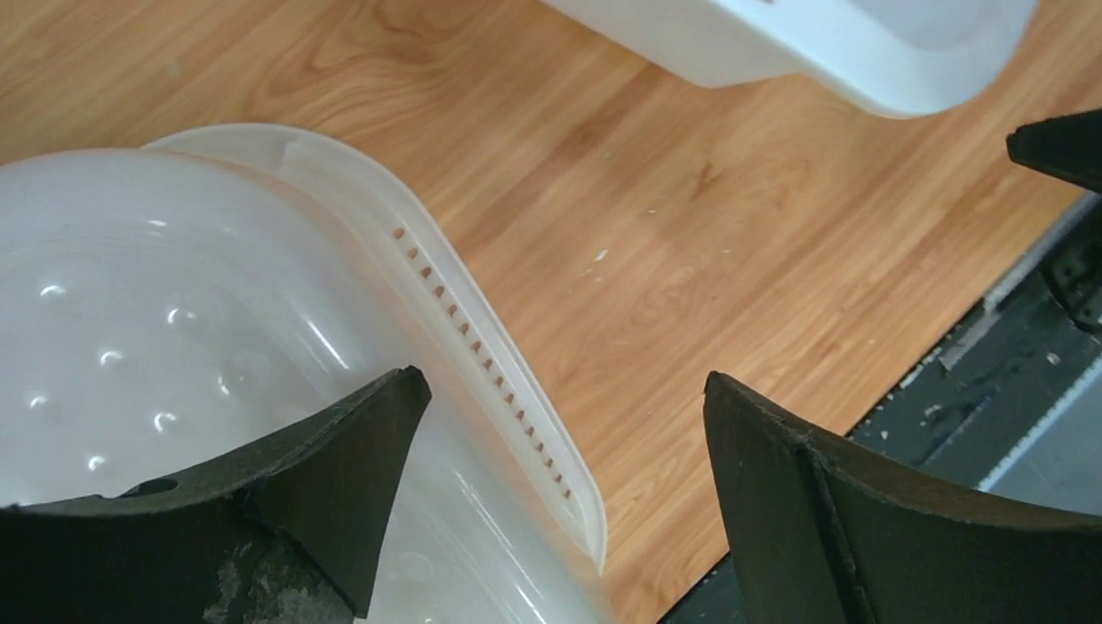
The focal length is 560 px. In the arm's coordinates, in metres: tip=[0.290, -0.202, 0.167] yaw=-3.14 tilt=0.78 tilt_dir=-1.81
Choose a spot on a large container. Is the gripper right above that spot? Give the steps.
Large container: at (909, 55)
Where the gripper would land: (487, 310)
Offset right in the picture ≈ 0.113 m
Offset up in the picture ≈ 0.097 m
Picture right, in the arm's axes = (cos(yaw), sin(yaw)) = (cos(-3.14), sin(-3.14)) = (-1.000, -0.002)
Picture up, in the arm's axes = (-sin(yaw), cos(yaw)) = (0.002, -1.000)
Move = offset right × picture right + offset up × picture up = 0.113 × (-1.000, -0.002) + 0.097 × (0.002, -1.000) = (-0.113, -0.097) m
New position = tip + move = (0.290, -0.202) + (-0.113, -0.097) = (0.177, -0.299) m
Length of the move = √((-0.113)² + (-0.097)²) = 0.149 m
Lined up (within 0.02 m)? 0.149 ≥ 0.02, so no
